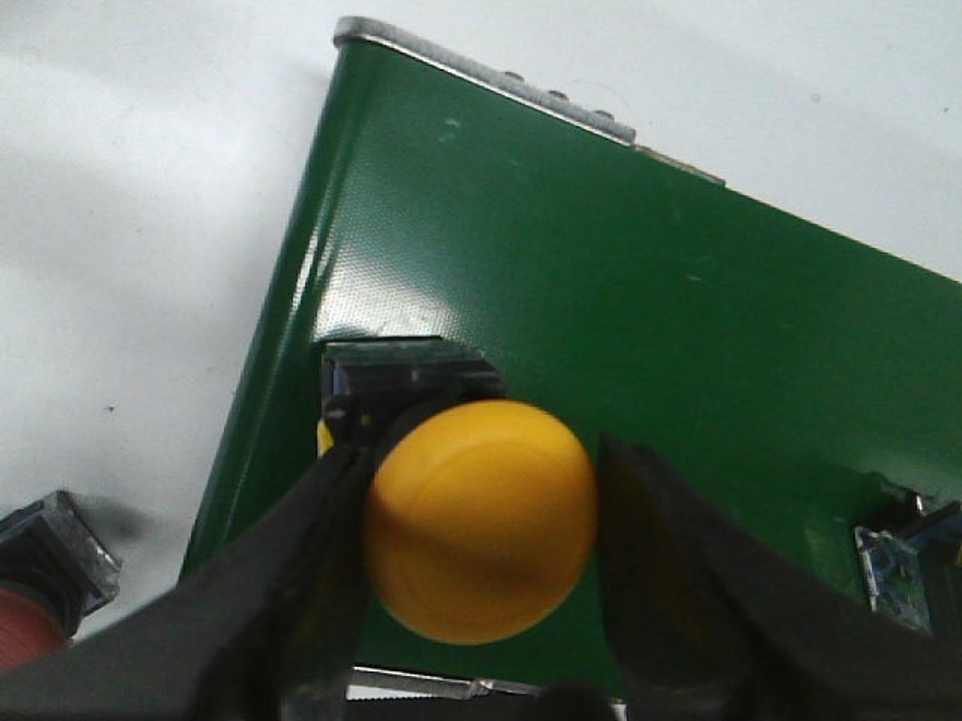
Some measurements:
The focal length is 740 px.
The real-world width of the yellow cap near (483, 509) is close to 0.037 m.
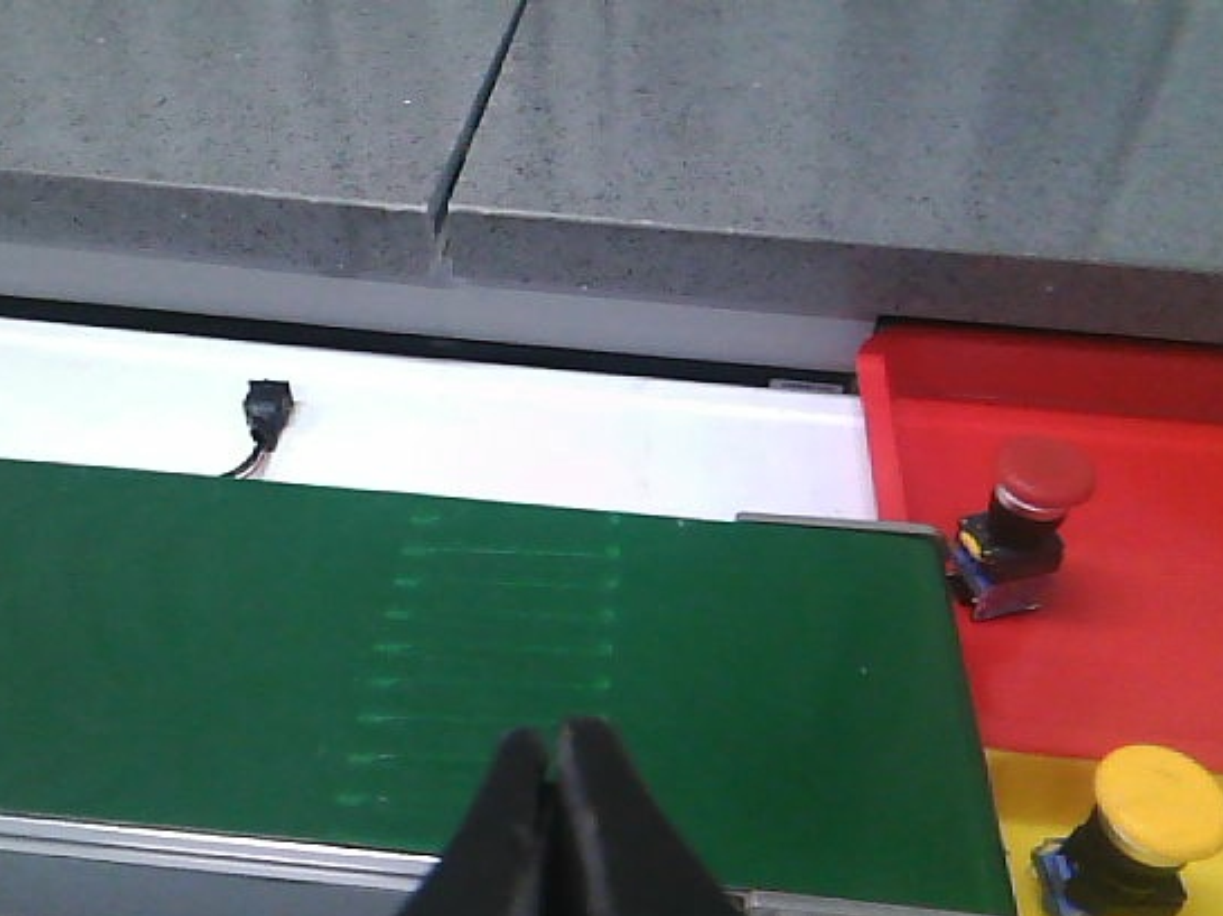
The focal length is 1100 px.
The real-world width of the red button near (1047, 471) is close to 0.035 m.
